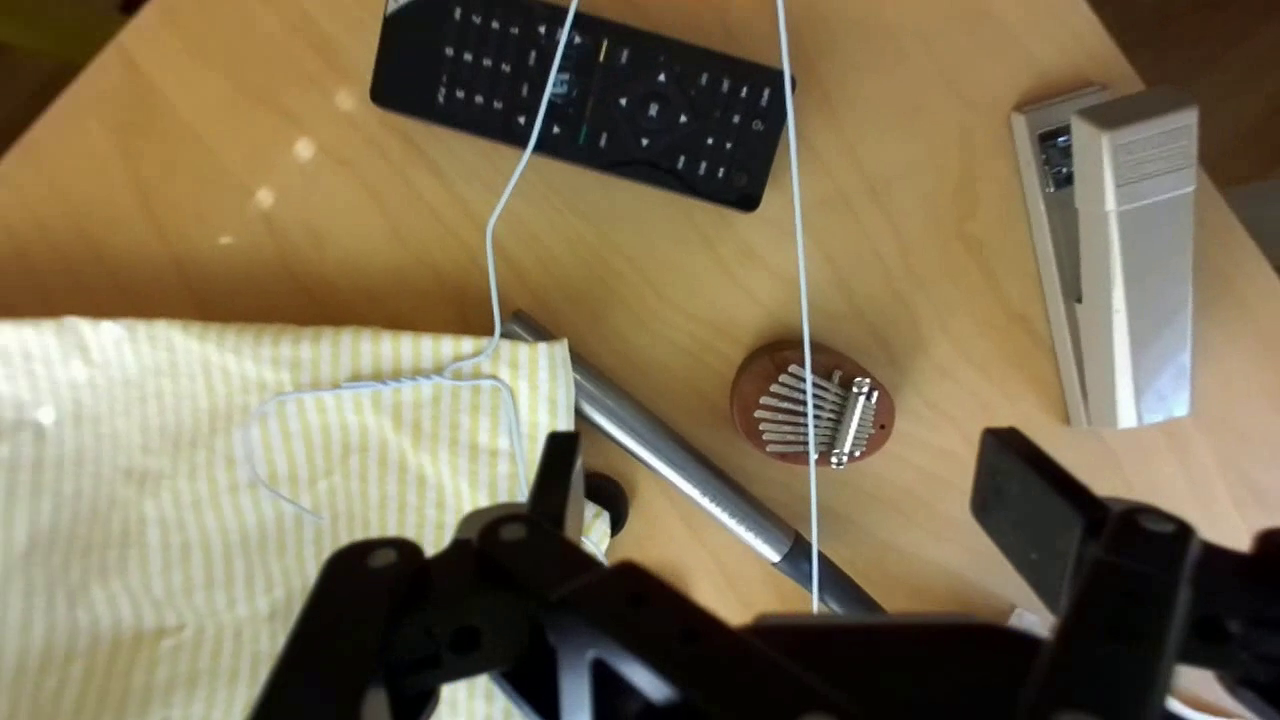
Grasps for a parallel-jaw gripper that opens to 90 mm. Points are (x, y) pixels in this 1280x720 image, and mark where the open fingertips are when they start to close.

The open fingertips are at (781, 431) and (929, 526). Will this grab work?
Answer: No

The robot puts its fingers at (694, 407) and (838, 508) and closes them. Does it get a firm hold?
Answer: No

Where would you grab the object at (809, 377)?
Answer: [[804, 316], [813, 480]]

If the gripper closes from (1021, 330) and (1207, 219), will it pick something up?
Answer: Yes

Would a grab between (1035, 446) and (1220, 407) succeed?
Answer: No

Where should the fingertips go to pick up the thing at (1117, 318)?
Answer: [[1015, 281], [1210, 240]]

